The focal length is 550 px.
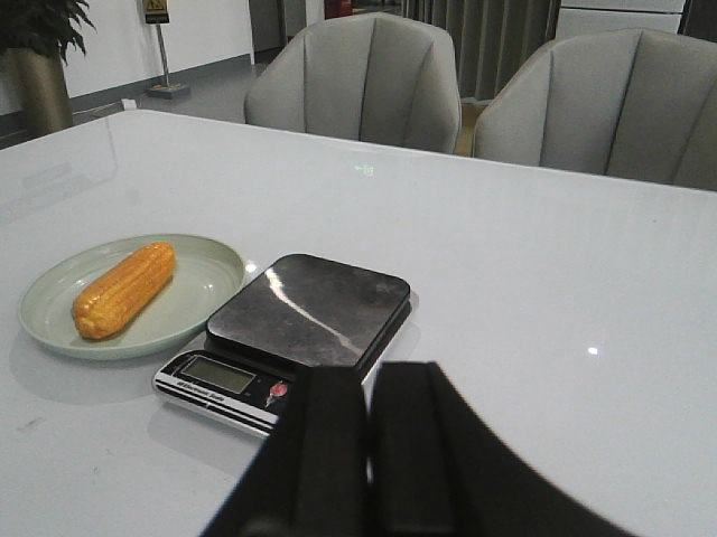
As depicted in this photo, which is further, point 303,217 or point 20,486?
point 303,217

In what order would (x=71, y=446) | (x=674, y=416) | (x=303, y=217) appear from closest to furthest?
(x=71, y=446), (x=674, y=416), (x=303, y=217)

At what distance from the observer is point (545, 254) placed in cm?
62.5

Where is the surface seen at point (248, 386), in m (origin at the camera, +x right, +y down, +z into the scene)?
(-0.078, 0.095, 0.401)

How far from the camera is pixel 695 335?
50.0 centimetres

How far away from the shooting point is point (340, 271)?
51.4 centimetres

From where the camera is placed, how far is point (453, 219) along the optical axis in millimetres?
701

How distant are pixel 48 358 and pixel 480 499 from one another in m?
0.49

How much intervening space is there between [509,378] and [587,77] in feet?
2.69

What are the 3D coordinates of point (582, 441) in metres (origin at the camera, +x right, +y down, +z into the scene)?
(0.160, 0.132, 0.393)

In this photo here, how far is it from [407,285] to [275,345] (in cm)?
13.7

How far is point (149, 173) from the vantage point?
0.84 meters

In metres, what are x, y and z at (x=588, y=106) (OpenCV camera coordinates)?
(0.451, -0.287, 1.073)

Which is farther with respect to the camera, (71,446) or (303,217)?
(303,217)

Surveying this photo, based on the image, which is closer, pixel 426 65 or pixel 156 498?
pixel 156 498

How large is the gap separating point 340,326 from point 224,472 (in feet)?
0.45

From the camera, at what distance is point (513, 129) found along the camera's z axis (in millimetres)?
1083

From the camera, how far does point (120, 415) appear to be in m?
0.41

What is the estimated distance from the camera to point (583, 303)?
1.777ft

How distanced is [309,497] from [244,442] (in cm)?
33.7

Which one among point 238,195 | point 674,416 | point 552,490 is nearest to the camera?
point 552,490

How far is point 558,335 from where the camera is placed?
0.50m

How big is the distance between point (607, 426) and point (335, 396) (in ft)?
1.22
